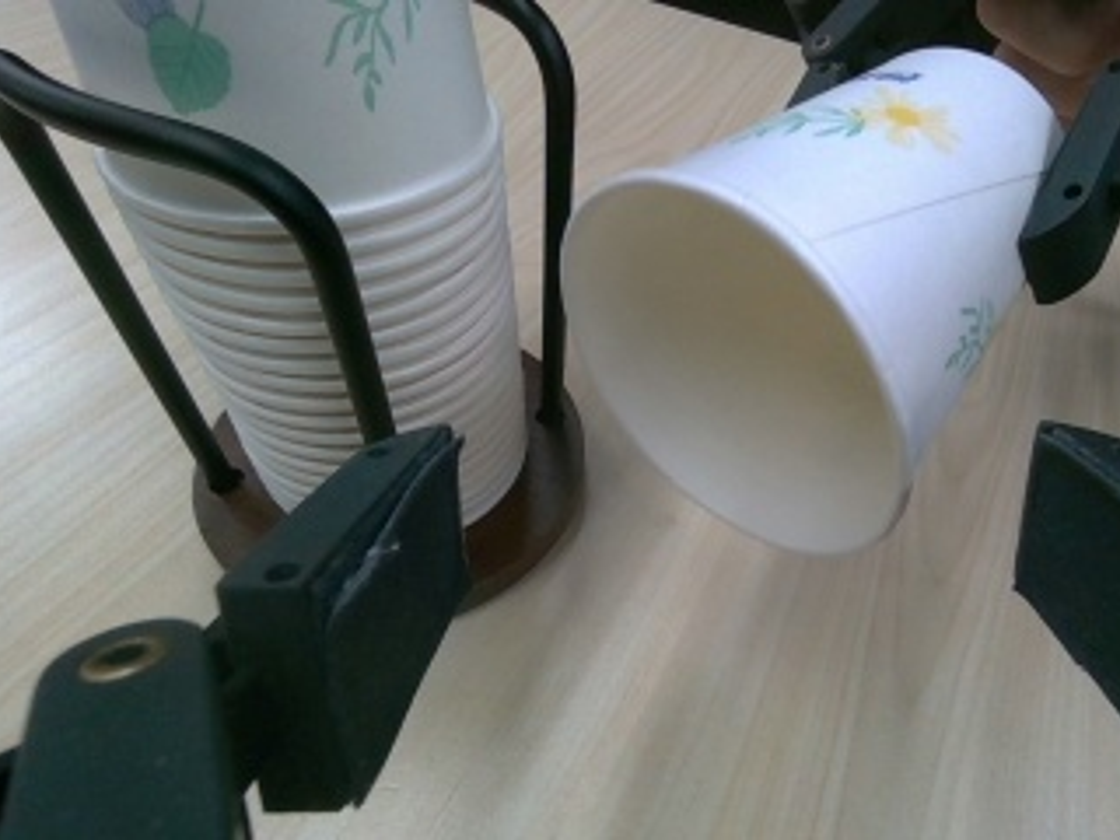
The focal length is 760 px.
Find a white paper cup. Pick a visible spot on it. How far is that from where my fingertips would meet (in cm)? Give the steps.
Where the fingertips would meet: at (733, 470), depth ≈ 11.4 cm
White paper cup: at (796, 271), depth ≈ 9.7 cm
Forward = object depth − fingertip depth = 9.7 − 11.4 = -1.7 cm
Right of the fingertips ≈ 0.7 cm
Down from the fingertips ≈ -2.6 cm
Total distance = √(forward² + right² + down²) = √((-1.7)² + 0.7² + (-2.6)²) = 3.2 cm
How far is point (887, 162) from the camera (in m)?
0.11
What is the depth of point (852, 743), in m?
0.19
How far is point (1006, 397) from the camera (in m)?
0.29
